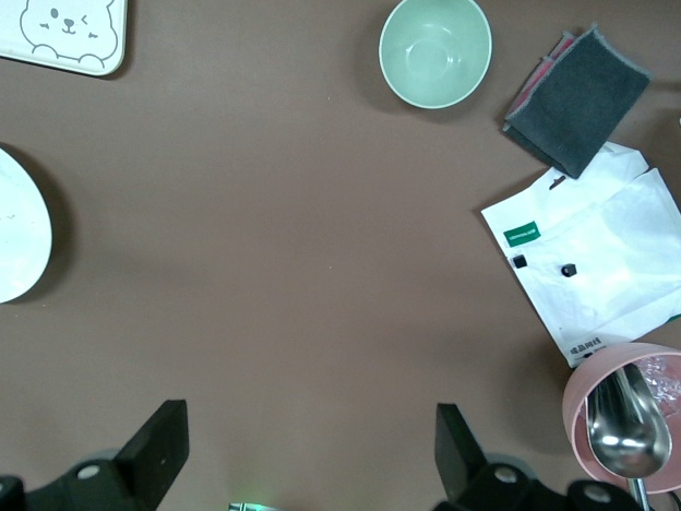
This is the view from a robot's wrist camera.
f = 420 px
### If you measured from the camera, would the spot at pixel x=569, y=131 or the spot at pixel x=337, y=423 be closer?
spot at pixel x=569, y=131

### distance from the pink cup at x=631, y=417 to the spot at pixel x=337, y=423 in mm? Roughly is fine. Number only.
386

### Find the distance between the pink cup at x=631, y=417 and the camera. Measure in mm. Roughly is fine. Number only.
522

### Checking: how far is the spot at pixel x=654, y=113 from my camera right now in mm? Roughly is fine. Number only.
503

### Let me check the distance from the spot at pixel x=296, y=365 to the spot at pixel x=569, y=131. Measure in mm. Roughly is fine. Number only.
463

### What distance separates the spot at pixel x=489, y=294 from the camera in mm? Roughly is fine. Number only.
565

### Find the distance between the spot at pixel x=311, y=270 and the camera. Measure in mm. Roughly is fine. Number only.
567

### What depth would a depth sensor at the camera report for the spot at pixel x=382, y=188 in mm? Roughly is fine. Number only.
538

